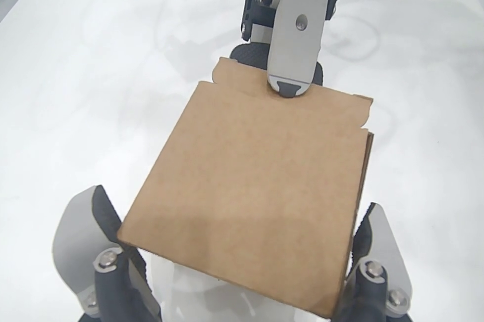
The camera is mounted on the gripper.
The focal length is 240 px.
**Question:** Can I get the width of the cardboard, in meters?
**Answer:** 0.084 meters

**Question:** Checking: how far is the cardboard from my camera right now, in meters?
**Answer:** 0.093 meters

